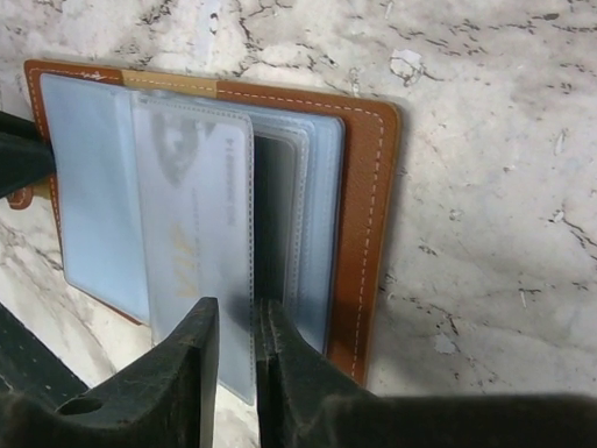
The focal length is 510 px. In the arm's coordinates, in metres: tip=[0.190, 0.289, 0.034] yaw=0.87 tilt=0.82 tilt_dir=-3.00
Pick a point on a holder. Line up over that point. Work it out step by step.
Holder: pixel (369, 219)
Where the gripper would land: (266, 291)
Offset right in the image: about 0.032 m
Offset up in the image: about 0.029 m
Image right, in the arm's axes = (cos(yaw), sin(yaw)) = (cos(0.87), sin(0.87)) = (0.645, 0.764)
Image up, in the arm's axes = (-sin(yaw), cos(yaw)) = (-0.764, 0.645)
Move = offset right * image right + offset up * image up = 0.032 * (0.645, 0.764) + 0.029 * (-0.764, 0.645) = (-0.002, 0.043) m
New position = tip + move = (0.190, 0.289) + (-0.002, 0.043) = (0.188, 0.332) m
Distance to move = sqrt((-0.002)^2 + 0.043^2) = 0.043 m
Lined up already (within 0.02 m)? 0.043 >= 0.02, so no
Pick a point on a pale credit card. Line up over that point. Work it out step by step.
Pale credit card: pixel (189, 196)
Where the gripper would land: (266, 291)
Offset right in the image: about -0.029 m
Offset up in the image: about 0.027 m
Image right, in the arm's axes = (cos(yaw), sin(yaw)) = (cos(0.87), sin(0.87)) = (0.645, 0.764)
Image up, in the arm's axes = (-sin(yaw), cos(yaw)) = (-0.764, 0.645)
Move = offset right * image right + offset up * image up = -0.029 * (0.645, 0.764) + 0.027 * (-0.764, 0.645) = (-0.039, -0.005) m
New position = tip + move = (0.190, 0.289) + (-0.039, -0.005) = (0.151, 0.284) m
Distance to move = sqrt((-0.039)^2 + (-0.005)^2) = 0.039 m
Lined up already (within 0.02 m)? 0.039 >= 0.02, so no
